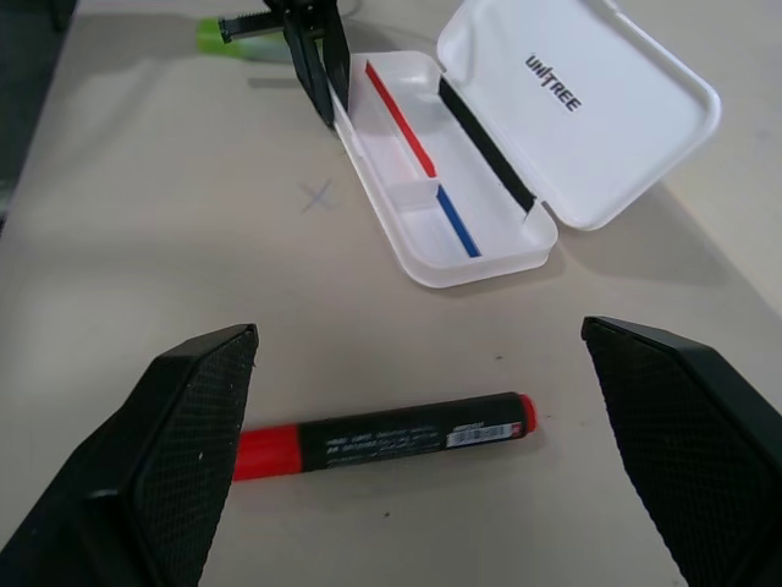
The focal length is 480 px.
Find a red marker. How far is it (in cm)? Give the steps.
Pixel: (385, 435)
Endpoints: (380, 411), (386, 459)
Size in the image = sqrt((386 - 380)^2 + (459 - 411)^2) = 48 px
True size: about 1.7 cm
Depth = focal length * true size / size in the image = 480 * 1.7 / 48 = 17.0 cm
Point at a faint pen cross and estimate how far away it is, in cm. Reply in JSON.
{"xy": [318, 195], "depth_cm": 27.0}
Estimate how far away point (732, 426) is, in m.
0.061
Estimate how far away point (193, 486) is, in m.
0.069
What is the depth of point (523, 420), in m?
0.188
